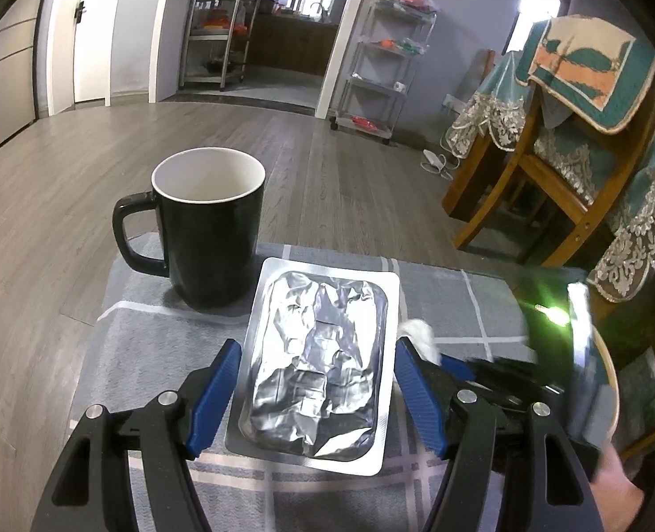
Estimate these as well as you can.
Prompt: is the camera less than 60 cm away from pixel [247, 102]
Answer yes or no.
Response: No

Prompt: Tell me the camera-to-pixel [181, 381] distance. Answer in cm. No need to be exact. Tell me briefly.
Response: Pixel [181, 381] has a depth from the camera of 17 cm.

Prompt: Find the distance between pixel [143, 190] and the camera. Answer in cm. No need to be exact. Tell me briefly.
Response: The z-distance from the camera to pixel [143, 190] is 67 cm.

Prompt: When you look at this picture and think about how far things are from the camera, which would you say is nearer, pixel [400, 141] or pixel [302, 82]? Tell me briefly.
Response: Of pixel [400, 141] and pixel [302, 82], the shallower in depth is pixel [400, 141].

